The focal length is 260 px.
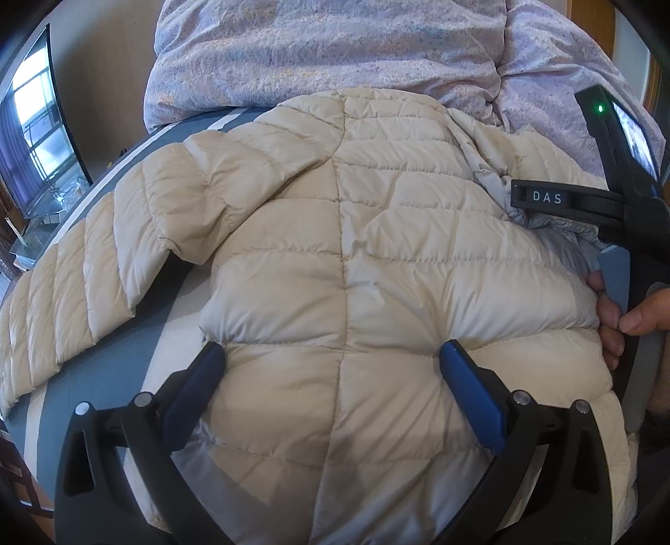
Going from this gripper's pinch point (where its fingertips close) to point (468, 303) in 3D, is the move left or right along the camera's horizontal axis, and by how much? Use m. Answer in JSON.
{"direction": "right", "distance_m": 0.060}

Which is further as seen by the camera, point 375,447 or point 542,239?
point 542,239

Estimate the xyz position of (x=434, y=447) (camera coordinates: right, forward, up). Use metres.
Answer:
(0.036, 0.071, -0.062)

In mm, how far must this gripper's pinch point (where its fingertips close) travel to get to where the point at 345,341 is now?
36

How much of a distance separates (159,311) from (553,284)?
8.91 inches

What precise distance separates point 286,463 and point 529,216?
0.618ft

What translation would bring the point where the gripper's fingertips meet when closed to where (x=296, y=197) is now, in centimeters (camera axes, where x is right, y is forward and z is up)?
(-2.2, 1.8, 8.0)

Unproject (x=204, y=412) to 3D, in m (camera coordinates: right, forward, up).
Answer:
(-0.049, 0.078, -0.052)

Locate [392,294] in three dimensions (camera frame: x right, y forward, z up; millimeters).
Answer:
(25, 107, -9)

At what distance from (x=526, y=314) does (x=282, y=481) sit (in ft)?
0.403

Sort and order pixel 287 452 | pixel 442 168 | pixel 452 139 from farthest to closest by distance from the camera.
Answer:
pixel 452 139
pixel 442 168
pixel 287 452

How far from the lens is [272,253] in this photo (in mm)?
117

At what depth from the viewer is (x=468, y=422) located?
0.075 m

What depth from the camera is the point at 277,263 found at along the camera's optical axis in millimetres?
114

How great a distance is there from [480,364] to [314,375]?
0.215 ft

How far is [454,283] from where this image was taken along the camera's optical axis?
0.108 metres

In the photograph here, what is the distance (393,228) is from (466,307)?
0.057m

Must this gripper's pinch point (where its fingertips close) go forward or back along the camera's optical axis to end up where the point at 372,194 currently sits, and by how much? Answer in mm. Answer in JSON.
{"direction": "forward", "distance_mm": 23}

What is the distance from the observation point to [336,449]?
7.2 cm

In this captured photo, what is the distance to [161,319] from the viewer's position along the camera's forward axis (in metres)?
0.123

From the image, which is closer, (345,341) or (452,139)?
(345,341)

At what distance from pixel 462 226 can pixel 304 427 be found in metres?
0.128

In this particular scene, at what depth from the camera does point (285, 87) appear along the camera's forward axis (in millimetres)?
291

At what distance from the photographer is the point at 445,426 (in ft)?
0.248

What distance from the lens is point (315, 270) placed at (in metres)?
0.114

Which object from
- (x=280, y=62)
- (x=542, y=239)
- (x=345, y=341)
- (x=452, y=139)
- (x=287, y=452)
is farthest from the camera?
(x=280, y=62)

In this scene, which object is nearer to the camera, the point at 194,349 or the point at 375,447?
the point at 375,447
